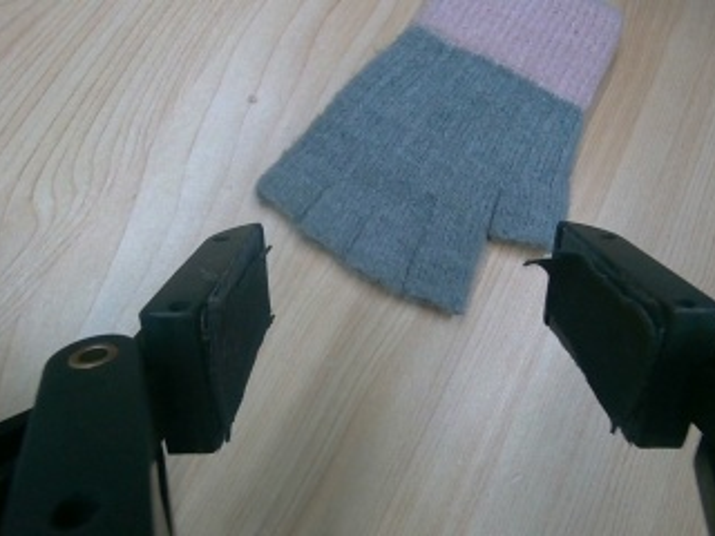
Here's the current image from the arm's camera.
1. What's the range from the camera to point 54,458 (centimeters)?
5.6 centimeters or so.
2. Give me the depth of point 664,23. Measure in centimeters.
I'd say 22.9 centimeters.
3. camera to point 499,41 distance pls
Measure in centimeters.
Estimated at 22.0 centimeters.
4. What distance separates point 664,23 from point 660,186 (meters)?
Roughly 0.089 meters.
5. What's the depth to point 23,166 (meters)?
Point 23,166 sits about 0.193 meters away.
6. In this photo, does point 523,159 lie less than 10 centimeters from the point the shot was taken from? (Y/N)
N
